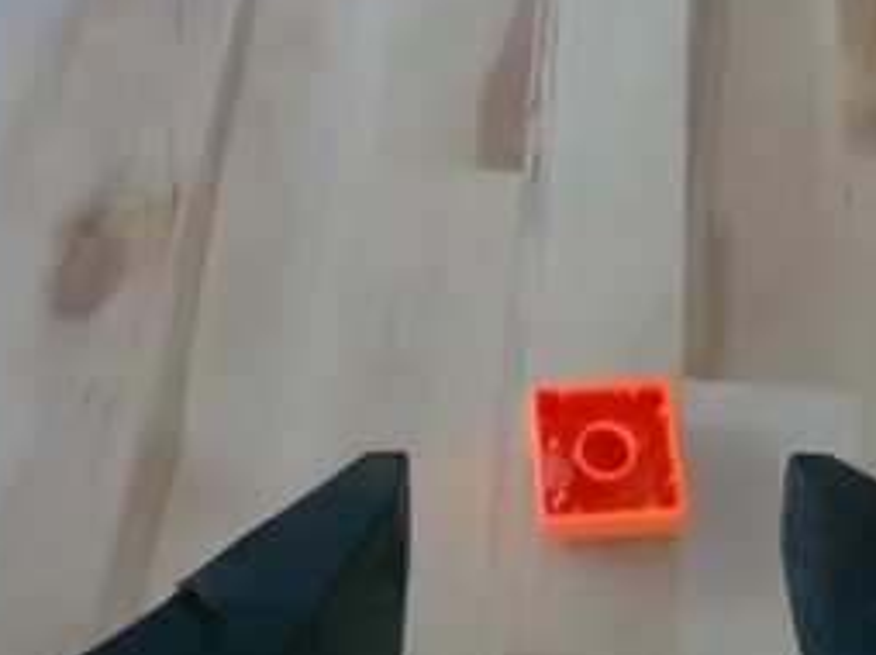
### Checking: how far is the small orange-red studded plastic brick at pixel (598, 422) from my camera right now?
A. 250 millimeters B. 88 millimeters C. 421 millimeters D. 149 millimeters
A

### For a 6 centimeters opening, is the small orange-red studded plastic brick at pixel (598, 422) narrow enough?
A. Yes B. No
A

